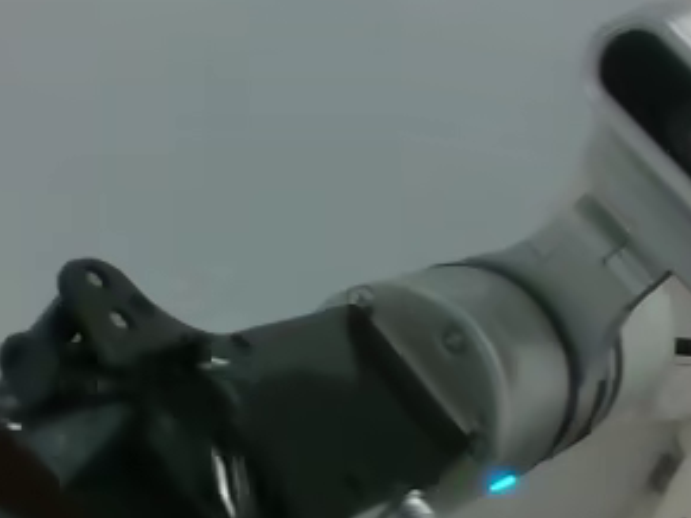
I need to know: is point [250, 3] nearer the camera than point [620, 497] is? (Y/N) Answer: Y.
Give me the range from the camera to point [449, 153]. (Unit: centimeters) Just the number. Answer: 78.4
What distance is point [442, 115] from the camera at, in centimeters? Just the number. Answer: 78.3
